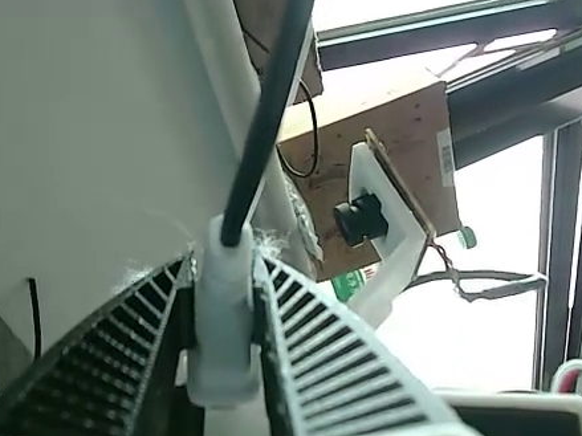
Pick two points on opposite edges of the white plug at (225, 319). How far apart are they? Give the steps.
Real span ≈ 3.4 cm
Edges: (221, 407), (230, 248)
Span in pixels = √((230 − 221)² + (407 − 248)²) = 159 px
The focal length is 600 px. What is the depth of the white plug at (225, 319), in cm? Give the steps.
Distance = focal length × real span ÷ span in pixels = 600 × 3.4 ÷ 159 = 12.8 cm
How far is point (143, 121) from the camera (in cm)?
46.6
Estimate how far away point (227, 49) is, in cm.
40.2
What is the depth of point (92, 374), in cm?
9.3
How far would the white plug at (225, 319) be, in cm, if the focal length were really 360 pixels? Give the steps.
Distance = focal length × real span ÷ span in pixels = 360 × 3.4 ÷ 159 = 7.7 cm
